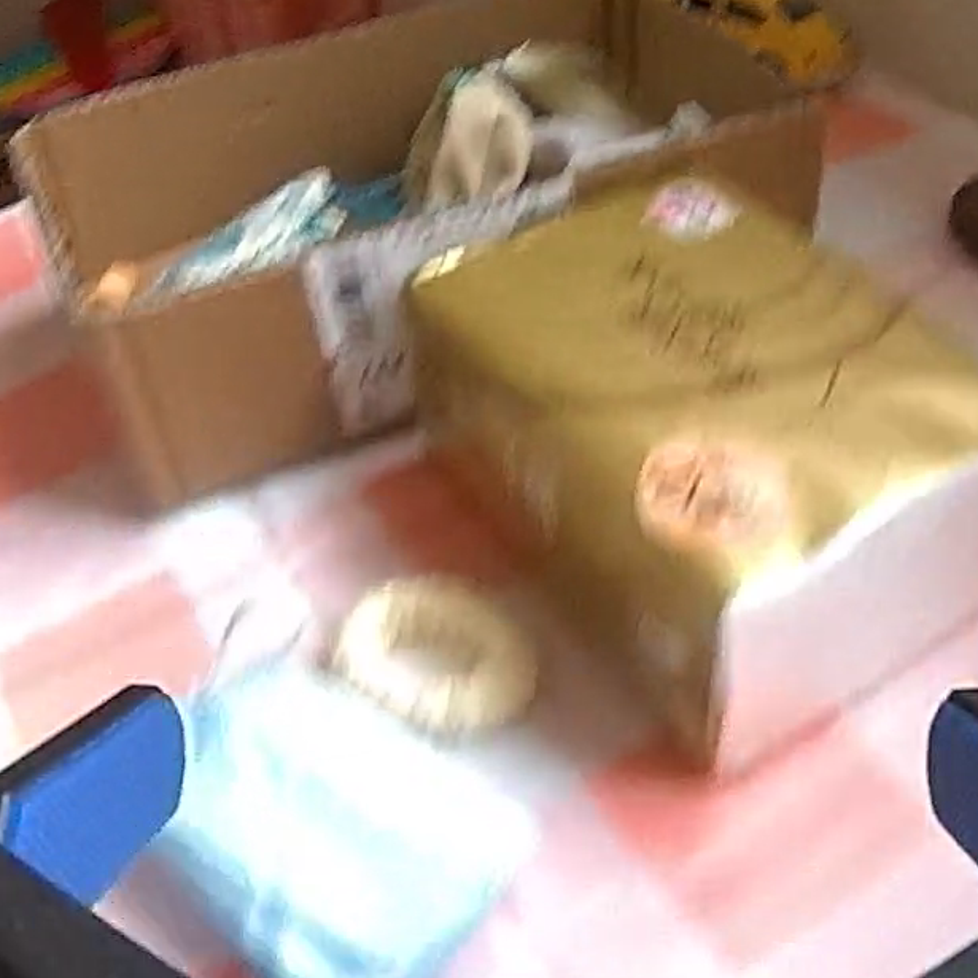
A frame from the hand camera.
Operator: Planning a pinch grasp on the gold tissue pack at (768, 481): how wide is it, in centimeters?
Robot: About 13.8 cm.
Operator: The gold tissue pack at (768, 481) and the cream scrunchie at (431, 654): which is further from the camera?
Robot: Farther: the cream scrunchie
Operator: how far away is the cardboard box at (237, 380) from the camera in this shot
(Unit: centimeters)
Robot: Looks like 29.6 cm.
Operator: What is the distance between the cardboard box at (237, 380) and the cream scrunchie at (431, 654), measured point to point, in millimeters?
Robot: About 88 mm.
